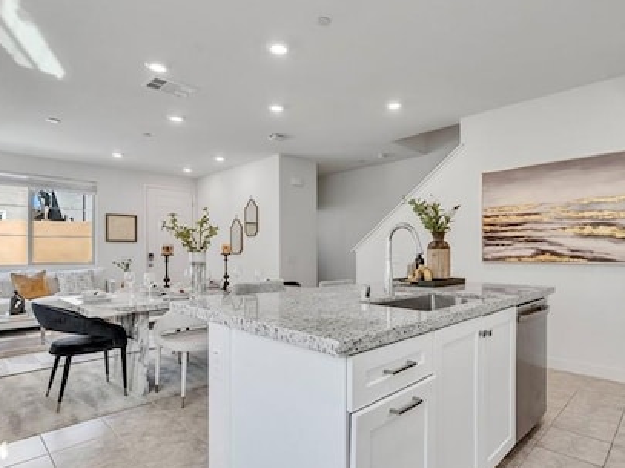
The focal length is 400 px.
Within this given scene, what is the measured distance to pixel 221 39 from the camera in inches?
116

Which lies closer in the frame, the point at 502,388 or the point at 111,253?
the point at 502,388

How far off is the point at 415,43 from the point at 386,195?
13.9 ft

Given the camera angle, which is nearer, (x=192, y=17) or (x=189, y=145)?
(x=192, y=17)

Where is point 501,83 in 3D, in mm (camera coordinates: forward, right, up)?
(3450, 1696, 1331)

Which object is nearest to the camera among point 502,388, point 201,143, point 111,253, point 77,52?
point 502,388

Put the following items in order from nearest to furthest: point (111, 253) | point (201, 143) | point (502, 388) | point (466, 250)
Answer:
point (502, 388), point (466, 250), point (201, 143), point (111, 253)

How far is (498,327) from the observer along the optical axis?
180 cm

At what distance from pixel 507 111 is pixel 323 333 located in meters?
3.77

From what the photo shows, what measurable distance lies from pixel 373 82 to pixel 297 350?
297cm

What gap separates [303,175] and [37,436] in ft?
16.1

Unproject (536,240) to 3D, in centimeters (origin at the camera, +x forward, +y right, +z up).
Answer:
(363, 217, -6)

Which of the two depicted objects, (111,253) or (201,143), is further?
(111,253)

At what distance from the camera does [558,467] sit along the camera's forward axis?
190cm

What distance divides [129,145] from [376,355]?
5789mm

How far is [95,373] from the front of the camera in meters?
3.73

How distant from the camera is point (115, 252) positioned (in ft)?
24.7

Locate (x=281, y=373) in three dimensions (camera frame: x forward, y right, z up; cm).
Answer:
(127, -9, -46)

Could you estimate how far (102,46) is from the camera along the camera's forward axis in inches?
122

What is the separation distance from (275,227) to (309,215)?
0.63 metres

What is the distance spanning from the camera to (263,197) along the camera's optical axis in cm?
665

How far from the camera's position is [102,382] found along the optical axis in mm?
3471

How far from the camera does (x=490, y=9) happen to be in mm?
2446
